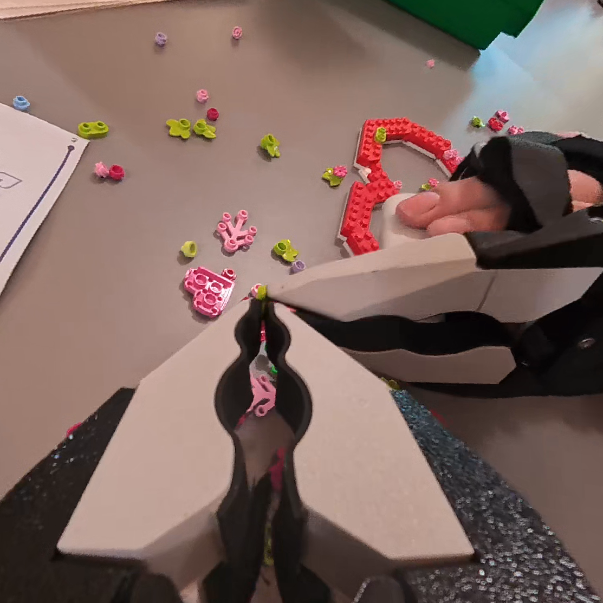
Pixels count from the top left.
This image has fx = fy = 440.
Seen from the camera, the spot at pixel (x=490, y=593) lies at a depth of 58 mm.
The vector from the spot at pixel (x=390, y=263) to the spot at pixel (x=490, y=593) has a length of 99 mm.
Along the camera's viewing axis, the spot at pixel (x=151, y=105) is 273 mm out.
